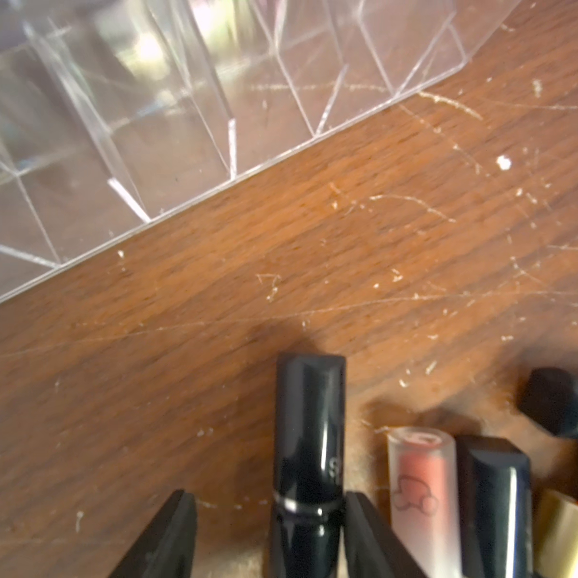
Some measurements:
Imagine a barrier running down the right edge of the frame. Which would be nearer to it sideways, the black lipstick or the frosted pink tube? the frosted pink tube
Suppose the frosted pink tube is moved to where the black lipstick now sits. Which way does it go in the image, right or left? left
